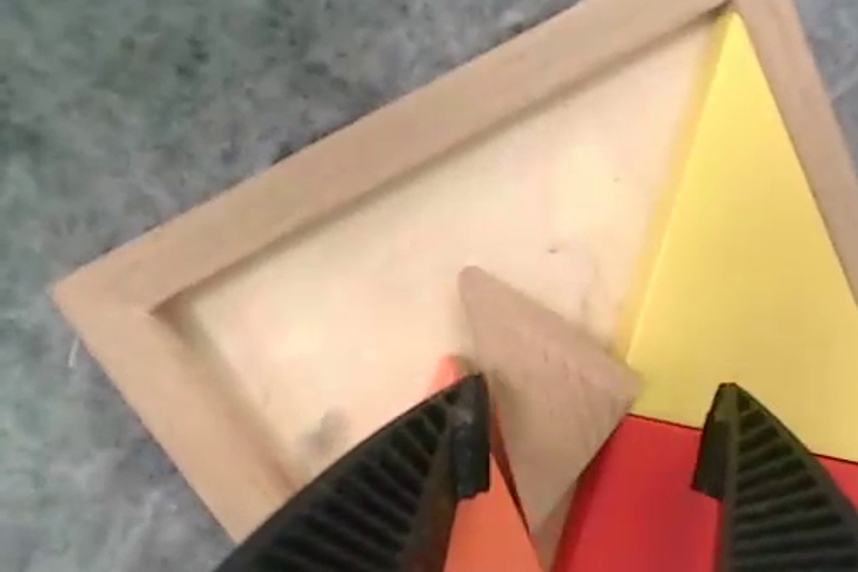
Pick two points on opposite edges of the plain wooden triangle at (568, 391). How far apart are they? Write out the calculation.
Physical size ≈ 2.6 cm
Endpoints: (499, 422), (626, 367)
Size in pixels = √((626 - 499)² + (422 - 367)²) = 138 px
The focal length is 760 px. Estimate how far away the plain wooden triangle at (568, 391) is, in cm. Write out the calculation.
Distance = focal length × physical size / size in pixels = 760 × 2.6 / 138 = 14.3 cm
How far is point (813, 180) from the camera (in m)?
0.150
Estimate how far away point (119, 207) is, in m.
0.119
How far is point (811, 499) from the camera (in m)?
0.099
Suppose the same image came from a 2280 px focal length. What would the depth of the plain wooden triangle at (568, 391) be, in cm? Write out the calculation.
Distance = focal length × physical size / size in pixels = 2280 × 2.6 / 138 = 43.0 cm
